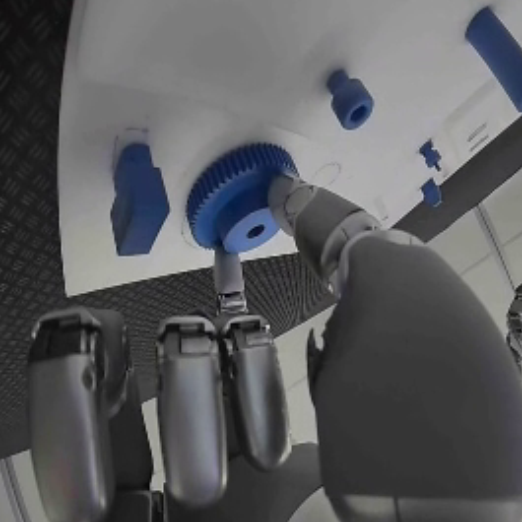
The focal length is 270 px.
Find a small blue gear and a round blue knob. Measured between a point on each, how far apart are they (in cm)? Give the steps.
Small blue gear: pixel (227, 205), depth: about 12.3 cm
Round blue knob: pixel (351, 105), depth: about 7.9 cm
Gap in the image plane: about 5.4 cm
Depth gap = 12.3 - 7.9 = 4.4 cm
Straight-line distance = sqrt(gap in the image plane^2 + depth gap^2) = sqrt(5.4^2 + 4.4^2) = 7.0 cm
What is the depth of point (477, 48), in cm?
8.1
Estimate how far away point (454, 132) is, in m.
0.193
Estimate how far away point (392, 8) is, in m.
0.073
